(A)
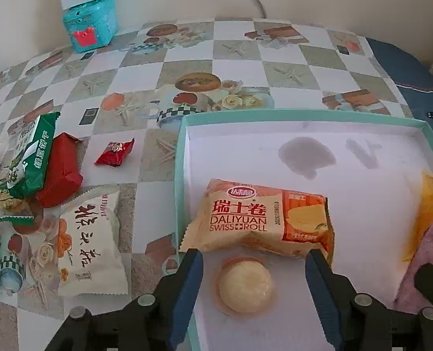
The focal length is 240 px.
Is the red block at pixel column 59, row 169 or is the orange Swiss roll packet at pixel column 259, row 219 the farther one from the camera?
red block

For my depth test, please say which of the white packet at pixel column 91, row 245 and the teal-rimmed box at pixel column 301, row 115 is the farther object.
teal-rimmed box

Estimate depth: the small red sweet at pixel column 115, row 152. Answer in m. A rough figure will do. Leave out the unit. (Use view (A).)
0.20

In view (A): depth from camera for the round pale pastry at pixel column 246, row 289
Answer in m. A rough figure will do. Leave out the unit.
0.13

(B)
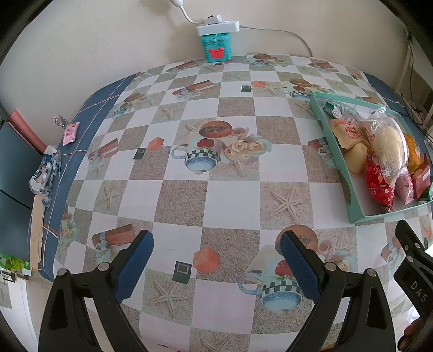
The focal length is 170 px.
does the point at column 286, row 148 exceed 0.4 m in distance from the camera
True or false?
false

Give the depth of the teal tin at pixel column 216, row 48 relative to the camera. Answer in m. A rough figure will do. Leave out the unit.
0.34

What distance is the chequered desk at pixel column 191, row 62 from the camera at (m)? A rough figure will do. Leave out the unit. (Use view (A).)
0.30

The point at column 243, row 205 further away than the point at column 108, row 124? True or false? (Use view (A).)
false

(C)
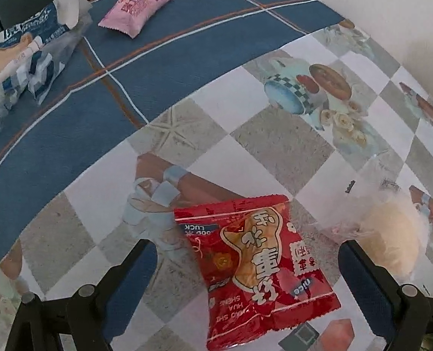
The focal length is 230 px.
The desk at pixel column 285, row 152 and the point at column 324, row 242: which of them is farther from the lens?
desk at pixel column 285, row 152

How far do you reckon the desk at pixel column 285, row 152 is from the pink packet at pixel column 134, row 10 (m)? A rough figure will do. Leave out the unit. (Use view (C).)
0.22

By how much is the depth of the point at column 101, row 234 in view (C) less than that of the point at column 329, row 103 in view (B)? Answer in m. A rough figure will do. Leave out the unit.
0.08

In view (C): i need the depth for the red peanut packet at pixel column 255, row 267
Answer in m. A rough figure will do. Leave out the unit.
0.10

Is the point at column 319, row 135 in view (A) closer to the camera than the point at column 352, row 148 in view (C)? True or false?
false

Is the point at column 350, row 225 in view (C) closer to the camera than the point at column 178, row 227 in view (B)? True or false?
true

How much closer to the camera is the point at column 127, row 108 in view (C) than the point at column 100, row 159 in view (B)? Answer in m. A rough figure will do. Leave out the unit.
0.11

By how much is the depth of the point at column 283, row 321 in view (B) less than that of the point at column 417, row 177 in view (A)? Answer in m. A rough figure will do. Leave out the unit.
0.08

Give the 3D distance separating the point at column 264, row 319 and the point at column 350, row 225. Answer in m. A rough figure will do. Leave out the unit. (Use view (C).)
0.08

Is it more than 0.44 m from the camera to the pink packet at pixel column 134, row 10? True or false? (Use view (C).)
false

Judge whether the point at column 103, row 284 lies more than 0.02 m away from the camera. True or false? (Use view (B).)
true

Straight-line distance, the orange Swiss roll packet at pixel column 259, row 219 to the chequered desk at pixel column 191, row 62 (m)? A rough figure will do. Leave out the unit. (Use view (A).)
0.24

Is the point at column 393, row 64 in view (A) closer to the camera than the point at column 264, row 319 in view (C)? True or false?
false

